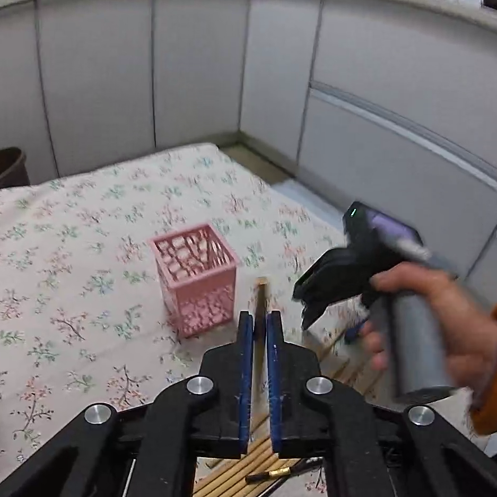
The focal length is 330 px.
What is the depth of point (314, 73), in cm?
96.4
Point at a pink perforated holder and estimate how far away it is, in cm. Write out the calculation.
Location: (195, 262)
Edge pixels: (187, 228), (213, 326)
Apparent span = sqrt((213 - 187)^2 + (326 - 228)^2) = 101 px
True span ≈ 11.7 cm
Distance = focal length * true span / apparent span = 330 * 11.7 / 101 = 38.2 cm
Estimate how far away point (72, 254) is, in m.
0.426
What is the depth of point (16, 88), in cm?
70.8
